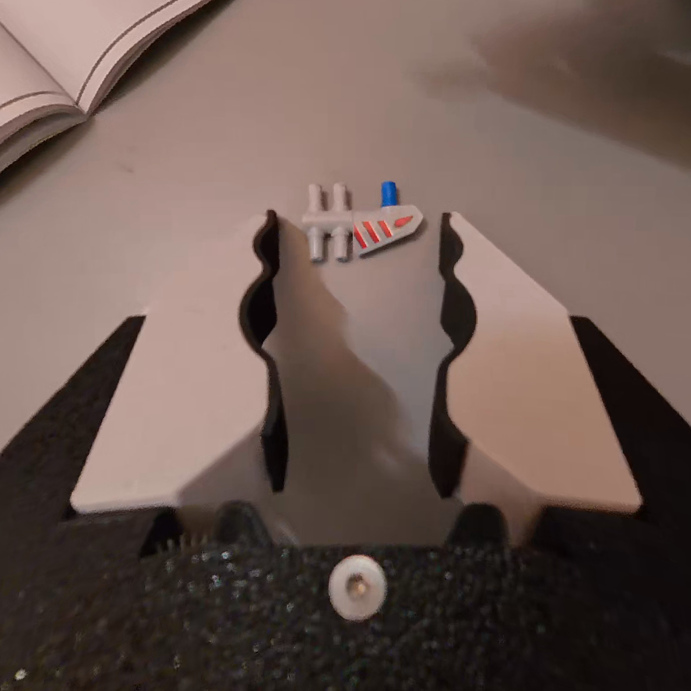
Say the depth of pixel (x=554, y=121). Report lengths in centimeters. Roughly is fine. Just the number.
15

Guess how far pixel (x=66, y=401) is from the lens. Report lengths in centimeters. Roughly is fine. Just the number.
8

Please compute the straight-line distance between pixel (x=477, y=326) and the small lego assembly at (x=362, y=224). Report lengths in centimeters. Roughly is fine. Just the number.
7

